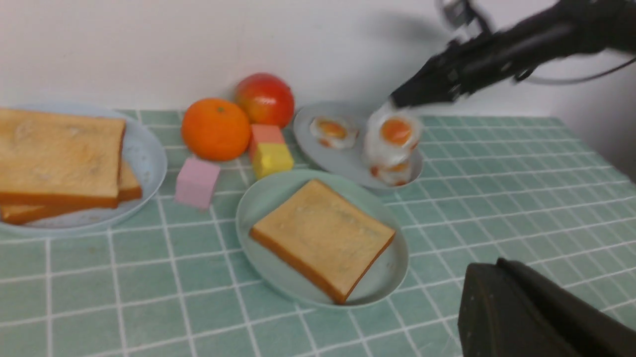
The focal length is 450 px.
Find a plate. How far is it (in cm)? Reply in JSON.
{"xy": [275, 189], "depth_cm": 50.8}
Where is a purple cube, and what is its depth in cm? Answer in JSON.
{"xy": [197, 176], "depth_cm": 44.9}
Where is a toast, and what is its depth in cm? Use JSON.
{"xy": [321, 234], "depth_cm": 45.3}
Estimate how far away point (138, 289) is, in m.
0.38
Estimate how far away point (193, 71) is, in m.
0.55
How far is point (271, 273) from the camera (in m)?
0.43
